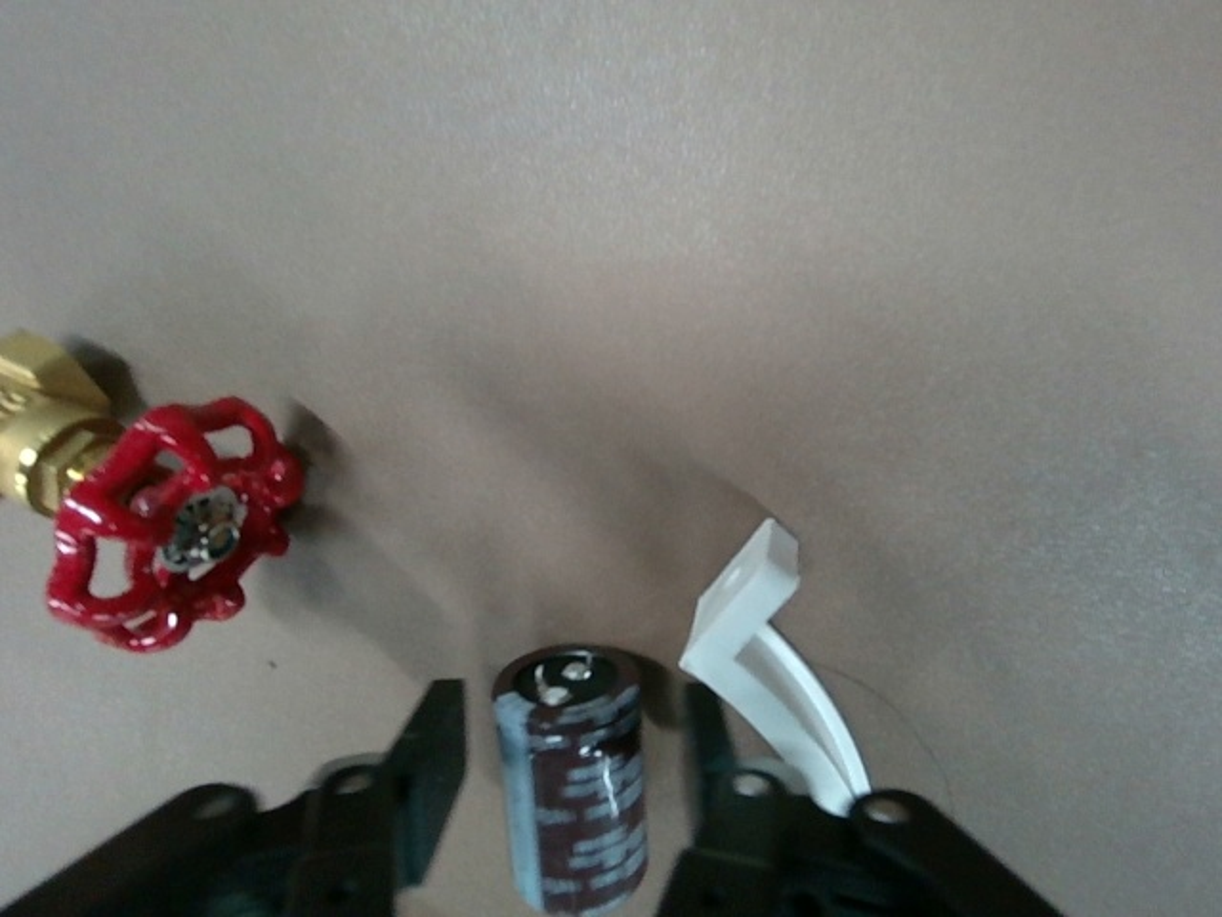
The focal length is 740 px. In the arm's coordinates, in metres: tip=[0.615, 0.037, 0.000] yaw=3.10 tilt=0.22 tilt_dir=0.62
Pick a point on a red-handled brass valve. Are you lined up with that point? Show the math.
Red-handled brass valve: at (193, 514)
Where the gripper would land: (570, 746)
Offset right in the image ~ -0.063 m
Offset up in the image ~ 0.059 m
Image right, in the arm's axes = (cos(yaw), sin(yaw)) = (cos(3.10), sin(3.10)) = (-0.999, 0.042)
Image up, in the arm's axes = (-sin(yaw), cos(yaw)) = (-0.042, -0.999)
Move = offset right * image right + offset up * image up = -0.063 * (-0.999, 0.042) + 0.059 * (-0.042, -0.999) = (0.060, -0.062) m
New position = tip + move = (0.615, 0.037) + (0.060, -0.062) = (0.675, -0.025) m
Length of the move = sqrt(0.060**2 + (-0.062)**2) = 0.086 m
Lined up (within 0.02 m)? 0.086 >= 0.02, so no
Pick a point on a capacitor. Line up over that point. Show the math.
Capacitor: at (566, 702)
Where the gripper would land: (570, 746)
Offset right in the image ~ 0.005 m
Offset up in the image ~ 0.022 m
Image right, in the arm's axes = (cos(yaw), sin(yaw)) = (cos(3.10), sin(3.10)) = (-0.999, 0.042)
Image up, in the arm's axes = (-sin(yaw), cos(yaw)) = (-0.042, -0.999)
Move = offset right * image right + offset up * image up = 0.005 * (-0.999, 0.042) + 0.022 * (-0.042, -0.999) = (-0.006, -0.022) m
New position = tip + move = (0.615, 0.037) + (-0.006, -0.022) = (0.609, 0.015) m
Length of the move = sqrt((-0.006)**2 + (-0.022)**2) = 0.023 m
Lined up already (within 0.02 m)? 0.023 >= 0.02, so no
